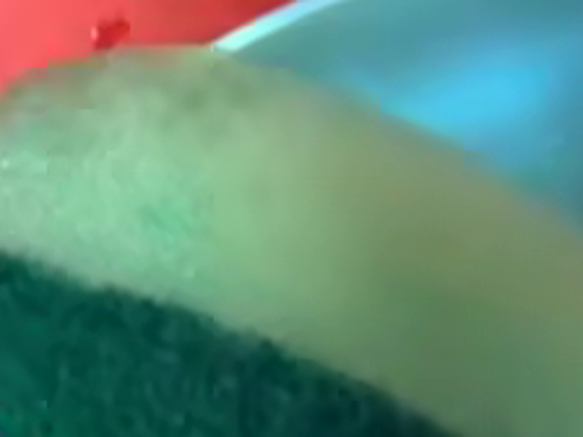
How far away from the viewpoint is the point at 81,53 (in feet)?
0.298

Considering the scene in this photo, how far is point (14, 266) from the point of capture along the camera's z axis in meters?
0.069

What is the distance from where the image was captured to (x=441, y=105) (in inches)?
3.40

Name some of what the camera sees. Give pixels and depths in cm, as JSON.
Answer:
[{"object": "sponge", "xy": [266, 339], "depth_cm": 6.9}]

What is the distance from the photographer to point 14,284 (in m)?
0.069

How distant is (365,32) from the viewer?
0.268 feet

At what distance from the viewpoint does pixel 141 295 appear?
0.068 metres

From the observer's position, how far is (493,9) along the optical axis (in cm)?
8.3

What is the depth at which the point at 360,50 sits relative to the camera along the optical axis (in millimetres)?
82
